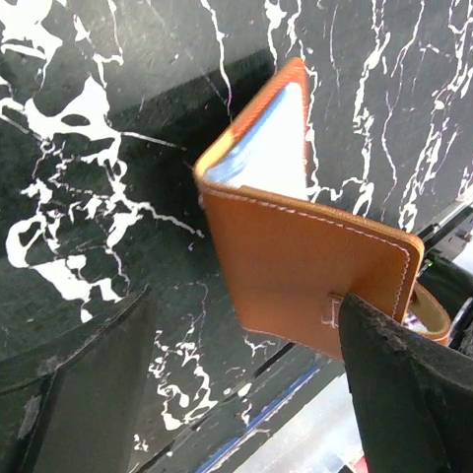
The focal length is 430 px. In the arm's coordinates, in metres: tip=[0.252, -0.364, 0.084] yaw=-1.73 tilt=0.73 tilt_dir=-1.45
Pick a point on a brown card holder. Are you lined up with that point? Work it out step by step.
Brown card holder: at (305, 253)
Where the gripper would land if lowered vertically: (149, 209)
Offset right in the image ≈ 0.017 m
Offset up in the image ≈ 0.016 m, ignoring height (the point only appears below the landing spot because of the viewpoint)
Image right, in the arm's axes = (cos(yaw), sin(yaw)) = (cos(-1.73), sin(-1.73)) = (-0.159, -0.987)
Image up, in the arm's axes = (-sin(yaw), cos(yaw)) = (0.987, -0.159)
Move = offset right · image right + offset up · image up = 0.017 · (-0.159, -0.987) + 0.016 · (0.987, -0.159) = (0.013, -0.019) m
Target = tip + move = (0.252, -0.364) + (0.013, -0.019) = (0.265, -0.383) m
Distance to move = √(0.013² + (-0.019)²) = 0.023 m
Lined up (within 0.02 m)? 0.023 ≥ 0.02, so no
